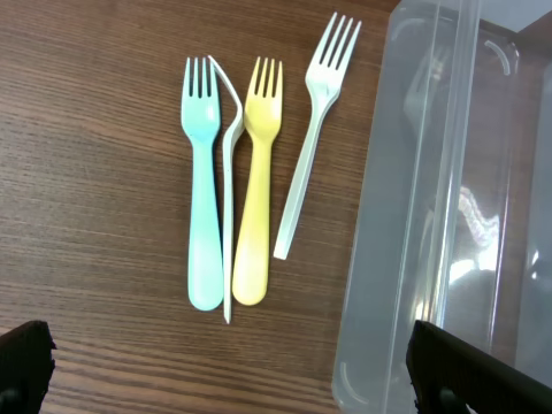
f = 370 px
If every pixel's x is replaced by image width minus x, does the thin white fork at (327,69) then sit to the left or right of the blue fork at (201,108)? left
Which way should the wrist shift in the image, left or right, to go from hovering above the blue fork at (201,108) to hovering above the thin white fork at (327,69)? right
